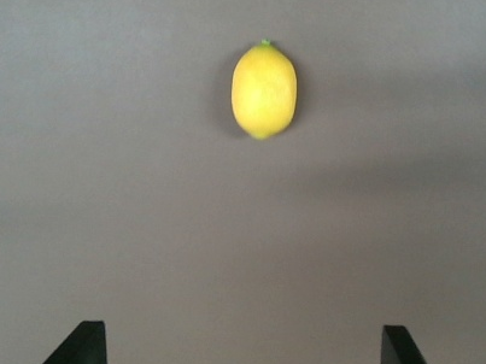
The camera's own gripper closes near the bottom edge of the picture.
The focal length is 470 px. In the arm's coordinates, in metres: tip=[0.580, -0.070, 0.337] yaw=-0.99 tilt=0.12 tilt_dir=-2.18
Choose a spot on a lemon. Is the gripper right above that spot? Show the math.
Lemon: at (263, 76)
Where the gripper would land: (249, 167)
Error right in the picture ≈ 0.016 m
Error up in the picture ≈ 0.095 m
Picture right, in the arm's axes = (cos(yaw), sin(yaw)) = (cos(-0.99), sin(-0.99)) = (0.549, -0.836)
Picture up, in the arm's axes = (-sin(yaw), cos(yaw)) = (0.836, 0.549)
Move = error right × picture right + error up × picture up = 0.016 × (0.549, -0.836) + 0.095 × (0.836, 0.549) = (0.088, 0.039) m
Target = tip + move = (0.580, -0.070) + (0.088, 0.039) = (0.668, -0.031) m
Length of the move = √(0.088² + 0.039²) = 0.096 m
Lined up (within 0.02 m)? 0.096 ≥ 0.02, so no
